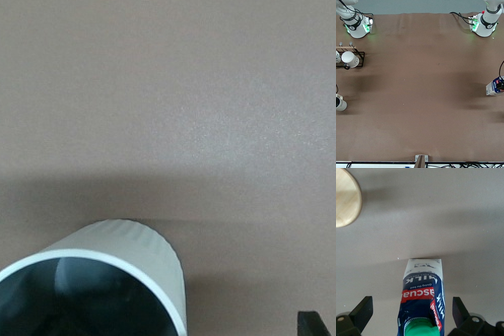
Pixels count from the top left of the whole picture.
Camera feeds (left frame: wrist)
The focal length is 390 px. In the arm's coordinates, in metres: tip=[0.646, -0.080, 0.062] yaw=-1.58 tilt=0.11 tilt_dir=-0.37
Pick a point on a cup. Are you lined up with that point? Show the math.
Cup: pixel (136, 248)
Going straight down, the gripper lands at: (182, 320)
Error right in the picture ≈ -0.019 m
Error up in the picture ≈ 0.030 m
Picture right, in the arm's axes = (cos(yaw), sin(yaw)) = (cos(-1.58), sin(-1.58)) = (-0.009, -1.000)
Picture up, in the arm's axes = (-sin(yaw), cos(yaw)) = (1.000, -0.009)
Move = error right × picture right + error up × picture up = -0.019 × (-0.009, -1.000) + 0.030 × (1.000, -0.009) = (0.030, 0.019) m
New position = tip + move = (0.646, -0.080) + (0.030, 0.019) = (0.676, -0.061) m
Length of the move = √(0.030² + 0.019²) = 0.036 m
Lined up (within 0.02 m)? 0.036 ≥ 0.02, so no
